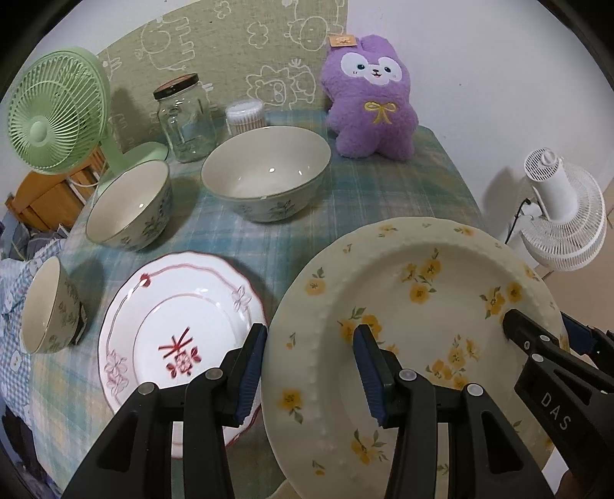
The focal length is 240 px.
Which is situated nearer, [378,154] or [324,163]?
[324,163]

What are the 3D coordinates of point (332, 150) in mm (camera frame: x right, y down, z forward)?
(34, -173, 317)

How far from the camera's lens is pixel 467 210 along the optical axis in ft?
0.84

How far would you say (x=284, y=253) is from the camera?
0.23 m

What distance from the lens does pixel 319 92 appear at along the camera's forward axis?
345mm

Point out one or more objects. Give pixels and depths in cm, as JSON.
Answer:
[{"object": "yellow-flowered plate", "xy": [414, 307], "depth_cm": 14.0}, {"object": "red-trimmed plate", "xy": [180, 329], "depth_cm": 18.6}]

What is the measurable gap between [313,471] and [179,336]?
0.538ft

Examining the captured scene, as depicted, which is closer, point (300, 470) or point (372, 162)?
point (300, 470)

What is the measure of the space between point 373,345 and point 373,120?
0.940 ft

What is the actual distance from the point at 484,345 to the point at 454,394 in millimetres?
85

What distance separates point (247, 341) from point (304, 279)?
0.05 m

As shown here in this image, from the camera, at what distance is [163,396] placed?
0.06 meters

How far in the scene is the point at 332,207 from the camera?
259 millimetres

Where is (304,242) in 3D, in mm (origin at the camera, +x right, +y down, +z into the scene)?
(-5, -25, 236)

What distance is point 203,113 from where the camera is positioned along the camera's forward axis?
0.880 ft

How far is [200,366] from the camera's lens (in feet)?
0.56

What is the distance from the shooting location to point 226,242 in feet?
0.79

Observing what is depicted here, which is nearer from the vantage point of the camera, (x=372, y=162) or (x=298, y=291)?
(x=298, y=291)
